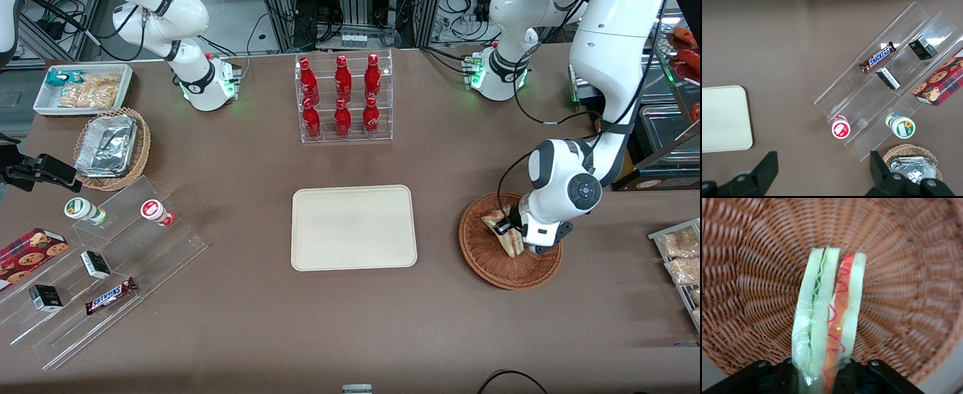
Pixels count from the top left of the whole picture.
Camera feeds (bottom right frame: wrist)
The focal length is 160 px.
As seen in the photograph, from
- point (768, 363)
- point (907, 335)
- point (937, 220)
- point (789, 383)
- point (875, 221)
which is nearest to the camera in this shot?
point (789, 383)

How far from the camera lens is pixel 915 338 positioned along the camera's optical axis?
192 millimetres

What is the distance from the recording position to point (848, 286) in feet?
0.417

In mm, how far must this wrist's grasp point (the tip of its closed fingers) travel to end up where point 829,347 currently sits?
55

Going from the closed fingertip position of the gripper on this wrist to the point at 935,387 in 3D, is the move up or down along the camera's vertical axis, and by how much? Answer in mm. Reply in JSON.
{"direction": "down", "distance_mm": 86}

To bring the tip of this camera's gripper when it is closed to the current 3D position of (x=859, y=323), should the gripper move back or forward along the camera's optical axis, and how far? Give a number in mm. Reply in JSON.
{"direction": "forward", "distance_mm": 41}

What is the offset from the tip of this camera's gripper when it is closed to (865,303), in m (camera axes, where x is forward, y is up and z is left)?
(0.033, 0.046, -0.052)

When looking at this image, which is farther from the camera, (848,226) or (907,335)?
(907,335)

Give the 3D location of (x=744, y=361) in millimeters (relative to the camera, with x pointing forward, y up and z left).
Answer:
(192, -78, 109)

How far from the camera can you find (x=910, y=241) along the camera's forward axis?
6.81 inches

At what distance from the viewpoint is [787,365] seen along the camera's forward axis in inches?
4.41

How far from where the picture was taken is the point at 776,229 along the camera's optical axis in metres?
0.170

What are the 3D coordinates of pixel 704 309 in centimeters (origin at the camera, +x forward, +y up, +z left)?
(16.9, -1.2, 13.9)

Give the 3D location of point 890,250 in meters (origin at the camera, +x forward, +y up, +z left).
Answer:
(0.177, 0.053, -0.064)

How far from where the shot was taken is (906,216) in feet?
0.526

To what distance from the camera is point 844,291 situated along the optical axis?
12.5cm

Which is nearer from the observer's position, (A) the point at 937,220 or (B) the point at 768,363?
(B) the point at 768,363

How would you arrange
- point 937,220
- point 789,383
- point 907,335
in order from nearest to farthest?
point 789,383, point 937,220, point 907,335

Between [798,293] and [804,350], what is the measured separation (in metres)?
0.094

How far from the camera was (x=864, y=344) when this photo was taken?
215mm

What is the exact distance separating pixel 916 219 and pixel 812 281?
0.400ft

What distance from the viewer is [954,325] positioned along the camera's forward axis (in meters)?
0.163

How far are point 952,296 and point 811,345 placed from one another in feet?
0.499

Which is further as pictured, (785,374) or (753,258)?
(753,258)

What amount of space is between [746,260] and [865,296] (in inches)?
5.72

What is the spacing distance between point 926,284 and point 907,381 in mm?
126

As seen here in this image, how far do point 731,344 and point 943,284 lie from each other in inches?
9.87
